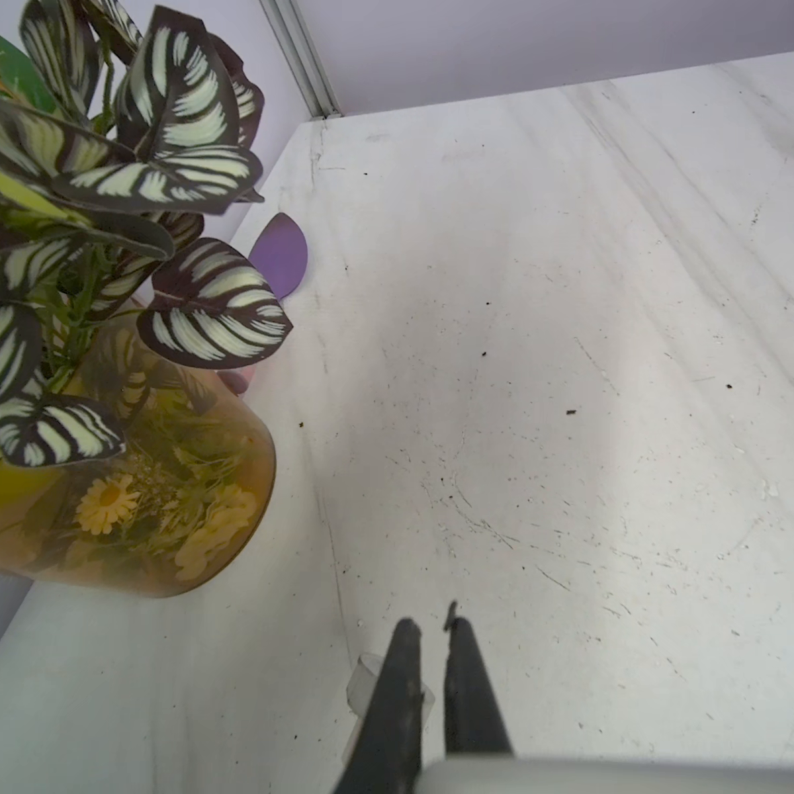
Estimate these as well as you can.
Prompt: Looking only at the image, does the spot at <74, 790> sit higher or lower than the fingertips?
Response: Lower.

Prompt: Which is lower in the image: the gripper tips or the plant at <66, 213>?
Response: The gripper tips.

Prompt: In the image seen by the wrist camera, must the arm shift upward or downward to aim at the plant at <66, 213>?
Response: Up.

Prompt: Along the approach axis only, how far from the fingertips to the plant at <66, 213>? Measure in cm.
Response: 5.7 cm.

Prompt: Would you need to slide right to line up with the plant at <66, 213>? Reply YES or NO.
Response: NO.

